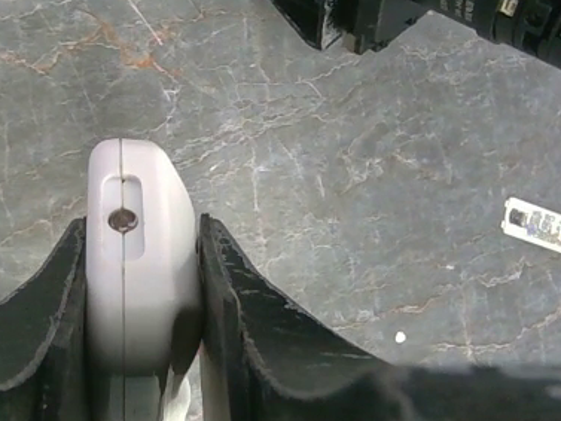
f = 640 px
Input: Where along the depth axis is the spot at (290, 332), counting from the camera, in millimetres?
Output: Roughly 87 mm.
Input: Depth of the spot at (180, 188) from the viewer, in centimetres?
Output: Roughly 12.0 cm.
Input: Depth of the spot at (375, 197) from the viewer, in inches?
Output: Roughly 15.0 in.
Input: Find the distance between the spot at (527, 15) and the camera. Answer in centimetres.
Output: Roughly 22.4 cm.
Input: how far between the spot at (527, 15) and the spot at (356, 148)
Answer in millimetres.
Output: Roughly 156 mm.
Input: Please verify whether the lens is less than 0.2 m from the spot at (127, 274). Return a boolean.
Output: True
